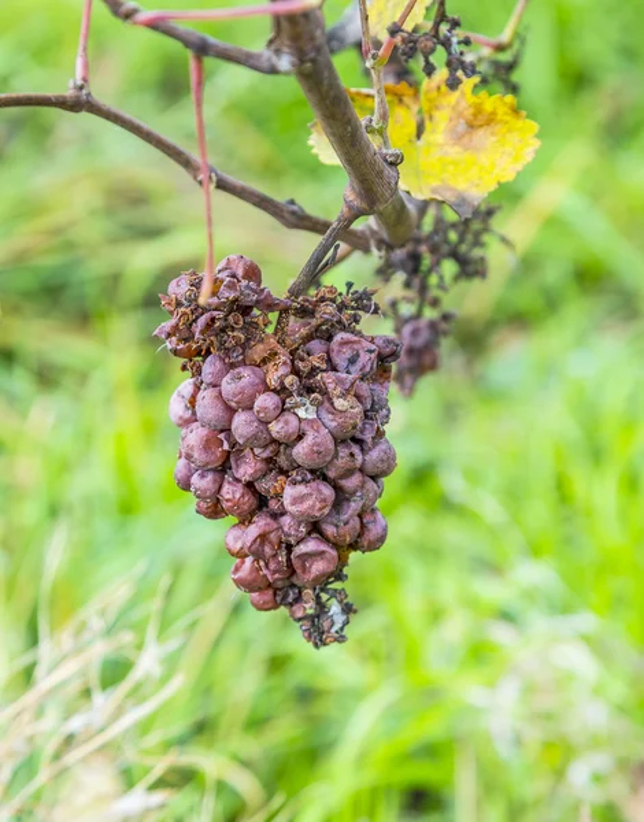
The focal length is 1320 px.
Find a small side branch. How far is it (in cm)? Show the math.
Position in the image: (322, 252)
Edge pixels: (292, 296), (350, 210)
Apparent size = sqrt((350 - 292)**2 + (296 - 210)**2) = 104 px
Real size ~ 3.1 cm
Distance from the camera = focal length * real size / apparent size = 1320 * 3.1 / 104 = 39.3 cm
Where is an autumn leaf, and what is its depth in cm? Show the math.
Position in the image: (450, 140)
Edge pixels: (315, 123), (535, 151)
Apparent size = sqrt((535 - 315)**2 + (151 - 123)**2) = 222 px
Real size ~ 7.6 cm
Distance from the camera = focal length * real size / apparent size = 1320 * 7.6 / 222 = 45.2 cm
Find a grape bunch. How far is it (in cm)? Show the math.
Position in the image: (284, 433)
Edge pixels: (245, 258), (325, 644)
Apparent size = sqrt((325 - 245)**2 + (644 - 258)**2) = 394 px
Real size ~ 11.7 cm
Distance from the camera = focal length * real size / apparent size = 1320 * 11.7 / 394 = 39.2 cm
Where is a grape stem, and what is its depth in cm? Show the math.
Position in the image: (204, 170)
Edge pixels: (196, 55), (207, 299)
Apparent size = sqrt((207 - 196)**2 + (299 - 55)**2) = 244 px
Real size ~ 6.0 cm
Distance from the camera = focal length * real size / apparent size = 1320 * 6.0 / 244 = 32.5 cm
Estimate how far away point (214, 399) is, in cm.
38.8
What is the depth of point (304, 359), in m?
0.388
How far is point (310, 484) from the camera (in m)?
0.384
